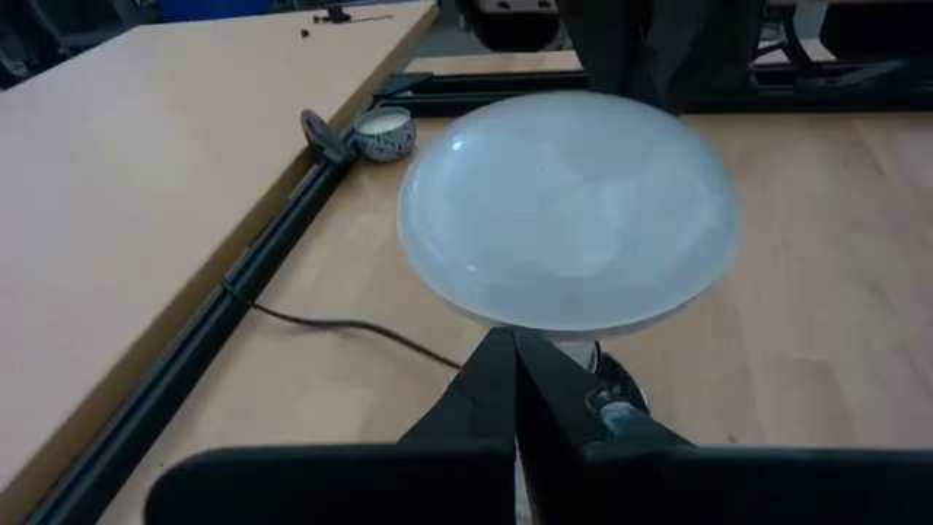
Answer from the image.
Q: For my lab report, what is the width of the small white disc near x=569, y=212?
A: 0.098 m
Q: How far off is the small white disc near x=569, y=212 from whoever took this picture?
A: 0.133 m
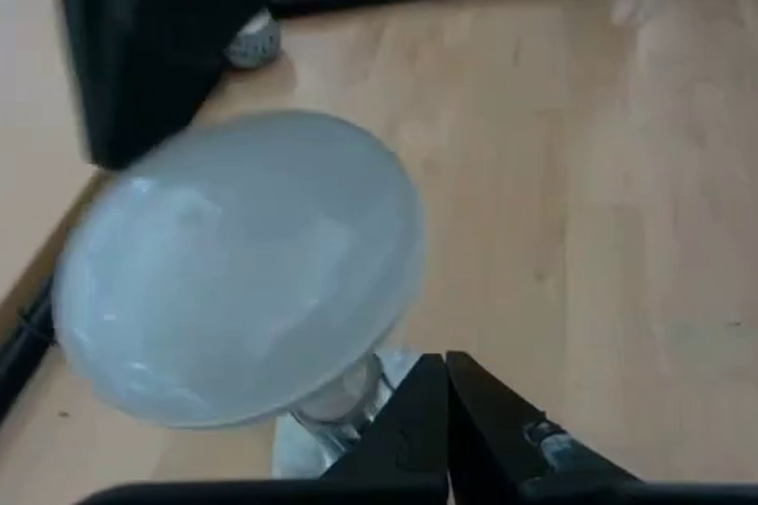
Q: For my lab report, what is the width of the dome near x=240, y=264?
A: 0.094 m
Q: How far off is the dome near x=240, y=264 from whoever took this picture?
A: 0.127 m
